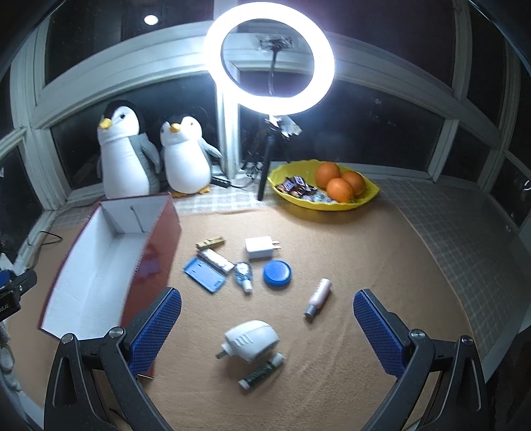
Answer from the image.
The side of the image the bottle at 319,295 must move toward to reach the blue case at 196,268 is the left.
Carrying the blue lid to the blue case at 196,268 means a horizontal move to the left in the frame.
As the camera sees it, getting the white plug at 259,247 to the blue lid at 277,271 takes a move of 3.3 cm right, 3.9 cm down and 2.6 cm back.
